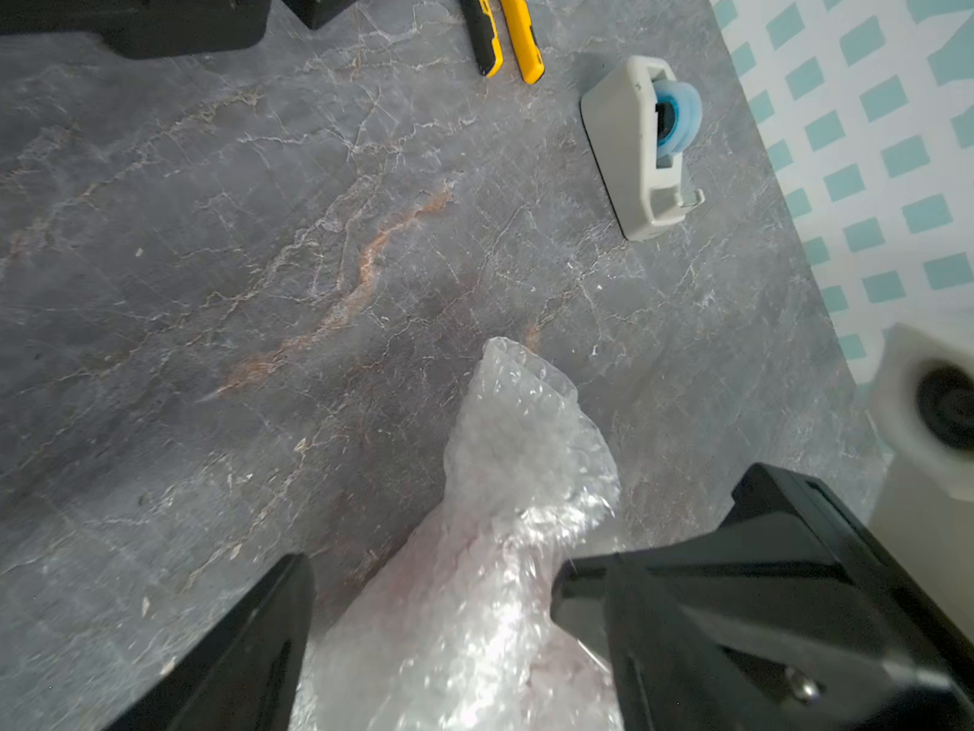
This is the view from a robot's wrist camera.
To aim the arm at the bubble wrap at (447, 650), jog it 0 centimeters left and 4 centimeters down.
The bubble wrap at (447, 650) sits 12 centimeters from the camera.
